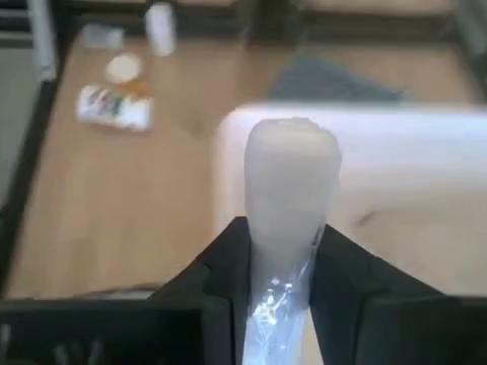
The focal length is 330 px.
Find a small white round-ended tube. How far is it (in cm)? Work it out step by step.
Location: (159, 15)
Endpoints: (146, 30), (175, 27)
Span in pixels = √((175 - 146)² + (30 - 27)²) = 29 px
True span ≈ 4.8 cm
Depth = focal length · true span / span in pixels = 330 · 4.8 / 29 = 54.6 cm
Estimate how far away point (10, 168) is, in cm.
44.4
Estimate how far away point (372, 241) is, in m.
0.417
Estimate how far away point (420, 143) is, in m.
0.299
